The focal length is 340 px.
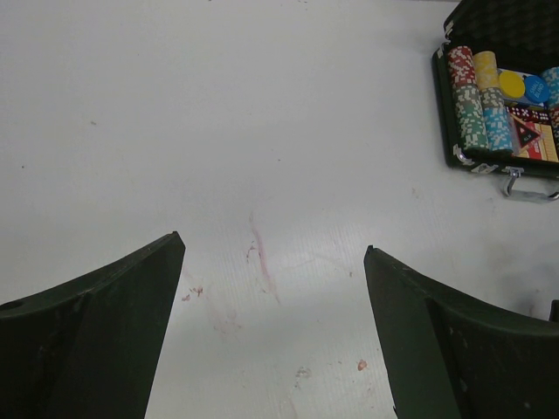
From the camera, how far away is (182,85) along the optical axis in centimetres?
44.4

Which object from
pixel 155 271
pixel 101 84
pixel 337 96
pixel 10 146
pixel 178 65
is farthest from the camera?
pixel 337 96

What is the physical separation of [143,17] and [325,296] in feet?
1.444

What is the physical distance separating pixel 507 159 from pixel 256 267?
401 millimetres

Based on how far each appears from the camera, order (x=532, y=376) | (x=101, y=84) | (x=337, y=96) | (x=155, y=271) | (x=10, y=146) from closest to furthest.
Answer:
1. (x=532, y=376)
2. (x=155, y=271)
3. (x=10, y=146)
4. (x=101, y=84)
5. (x=337, y=96)

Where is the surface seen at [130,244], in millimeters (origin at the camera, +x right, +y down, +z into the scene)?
(-167, 34, 376)

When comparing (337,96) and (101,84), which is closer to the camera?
(101,84)

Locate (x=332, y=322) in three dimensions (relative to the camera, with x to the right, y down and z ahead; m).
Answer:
(0.060, 0.130, 0.407)

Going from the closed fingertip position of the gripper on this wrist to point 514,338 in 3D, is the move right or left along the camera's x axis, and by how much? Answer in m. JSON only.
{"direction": "right", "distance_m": 0.045}

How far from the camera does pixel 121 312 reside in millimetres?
96

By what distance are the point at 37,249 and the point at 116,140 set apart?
0.478 ft

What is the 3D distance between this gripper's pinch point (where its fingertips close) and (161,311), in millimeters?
48

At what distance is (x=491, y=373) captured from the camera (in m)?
0.063

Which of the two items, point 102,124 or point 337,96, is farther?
point 337,96

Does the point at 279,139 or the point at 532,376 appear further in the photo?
the point at 279,139

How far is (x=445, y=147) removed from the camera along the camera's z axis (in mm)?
522

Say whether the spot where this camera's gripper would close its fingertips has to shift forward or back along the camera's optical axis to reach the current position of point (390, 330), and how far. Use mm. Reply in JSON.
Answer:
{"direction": "back", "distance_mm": 32}

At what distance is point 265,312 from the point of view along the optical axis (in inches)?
15.41

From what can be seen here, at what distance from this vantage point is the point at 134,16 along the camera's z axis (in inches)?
17.90

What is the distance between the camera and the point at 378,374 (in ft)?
1.323

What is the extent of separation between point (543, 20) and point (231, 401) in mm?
687

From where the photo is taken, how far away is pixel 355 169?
47.3 centimetres

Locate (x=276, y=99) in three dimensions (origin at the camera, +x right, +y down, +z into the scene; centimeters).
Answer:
(-0.7, -15.7, 47.2)

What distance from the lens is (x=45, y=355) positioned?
0.213 ft

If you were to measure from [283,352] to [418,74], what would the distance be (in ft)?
1.544

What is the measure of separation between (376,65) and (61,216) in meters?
0.482

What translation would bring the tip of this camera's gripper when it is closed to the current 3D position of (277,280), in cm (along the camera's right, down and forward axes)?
(0.1, 6.0, 25.6)
